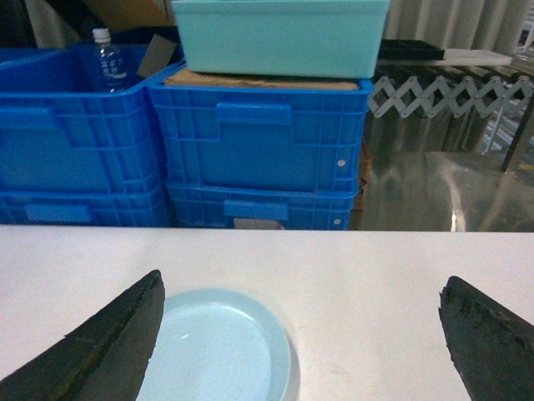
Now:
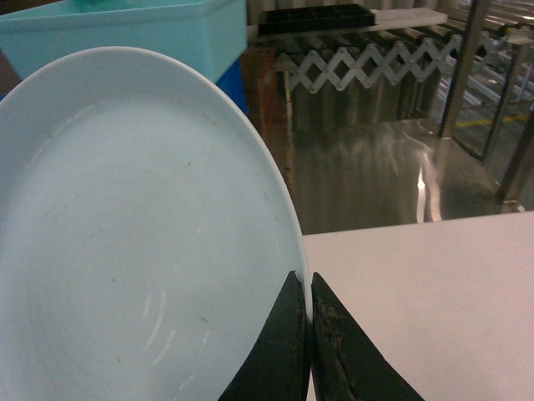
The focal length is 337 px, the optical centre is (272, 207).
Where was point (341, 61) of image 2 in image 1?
[409, 89]
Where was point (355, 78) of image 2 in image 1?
[419, 107]
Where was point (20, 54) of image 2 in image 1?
[186, 34]
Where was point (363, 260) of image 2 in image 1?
[483, 257]
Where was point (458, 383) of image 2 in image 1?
out of view
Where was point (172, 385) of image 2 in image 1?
out of view
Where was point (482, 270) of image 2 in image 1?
out of view
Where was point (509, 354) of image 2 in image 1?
out of view
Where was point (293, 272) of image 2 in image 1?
on the gripper
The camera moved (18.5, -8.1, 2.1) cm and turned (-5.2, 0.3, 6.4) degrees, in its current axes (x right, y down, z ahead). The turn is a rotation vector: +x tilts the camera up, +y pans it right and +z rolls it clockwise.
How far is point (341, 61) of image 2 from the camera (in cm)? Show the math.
In image 1: (409, 89)
Lens distortion: small
Corrected for the turn = (409, 89) rotated by (5.2, -0.3, -6.4) degrees = (396, 39)
Parallax in x = 396 - 341 = 55 px
Pixels from centre = 396 - 272 = 124 px
Depth = (focal length · move right - pixels from centre · move ahead) / parallax = (337 · 18.5 - 124 · 2.1) / 55 = (6234.5 - 260.4) / 55 = 5974.1 / 55 = 108.6 cm
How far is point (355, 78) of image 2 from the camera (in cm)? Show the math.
In image 1: (419, 107)
Lens distortion: small
Corrected for the turn = (419, 107) rotated by (5.2, -0.3, -6.4) degrees = (408, 57)
Parallax in x = 408 - 355 = 53 px
Pixels from centre = 408 - 272 = 136 px
Depth = (focal length · move right - pixels from centre · move ahead) / parallax = (337 · 18.5 - 136 · 2.1) / 53 = (6234.5 - 285.6) / 53 = 5948.9 / 53 = 112.2 cm
